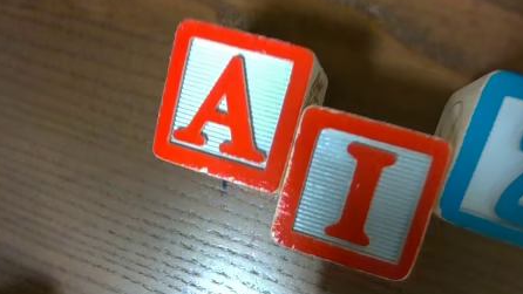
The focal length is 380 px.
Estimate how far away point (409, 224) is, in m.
0.075
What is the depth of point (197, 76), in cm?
7.9
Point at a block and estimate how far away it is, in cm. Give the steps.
Pixel: (245, 79)
Opposite edges: (219, 176), (258, 35)
Size in the image = √((258 − 219)² + (176 − 35)²) = 146 px
Physical size ≈ 3.0 cm
Distance from the camera = focal length × physical size / size in the image = 380 × 3.0 / 146 = 7.8 cm
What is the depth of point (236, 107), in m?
0.078
